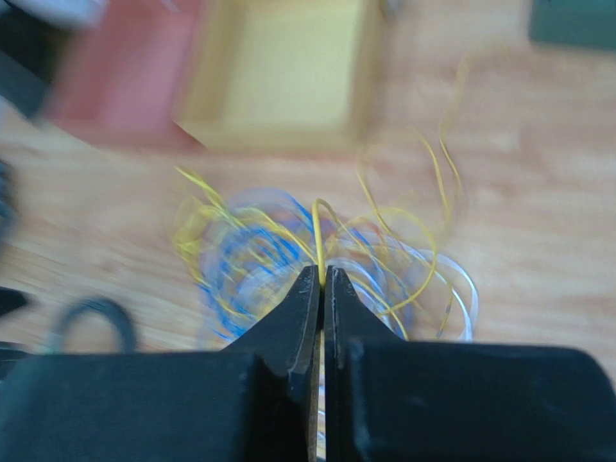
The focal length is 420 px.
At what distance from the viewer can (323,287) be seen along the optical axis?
123 millimetres

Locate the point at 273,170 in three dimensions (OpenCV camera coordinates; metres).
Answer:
(-0.035, -0.063, 0.435)

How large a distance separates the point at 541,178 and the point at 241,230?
280 millimetres

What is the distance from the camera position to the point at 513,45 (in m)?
0.377

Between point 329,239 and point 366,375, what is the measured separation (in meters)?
0.353

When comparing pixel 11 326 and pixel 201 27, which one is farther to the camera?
pixel 11 326

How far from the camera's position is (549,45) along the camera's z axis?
364mm

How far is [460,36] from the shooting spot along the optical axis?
1.313 ft

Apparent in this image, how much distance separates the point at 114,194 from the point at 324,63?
29.6cm

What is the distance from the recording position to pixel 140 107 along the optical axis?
0.536 m

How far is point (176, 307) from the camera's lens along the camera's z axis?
1.413 feet

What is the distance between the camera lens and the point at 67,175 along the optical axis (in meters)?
0.553

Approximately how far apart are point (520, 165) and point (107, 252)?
1.461 ft

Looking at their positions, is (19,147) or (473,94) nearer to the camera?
(473,94)

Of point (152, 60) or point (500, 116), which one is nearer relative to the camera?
point (500, 116)

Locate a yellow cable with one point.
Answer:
(318,231)

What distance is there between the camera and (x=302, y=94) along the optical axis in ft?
1.474

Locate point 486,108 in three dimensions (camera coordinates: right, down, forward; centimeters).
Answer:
(16.3, -11.2, 37.0)
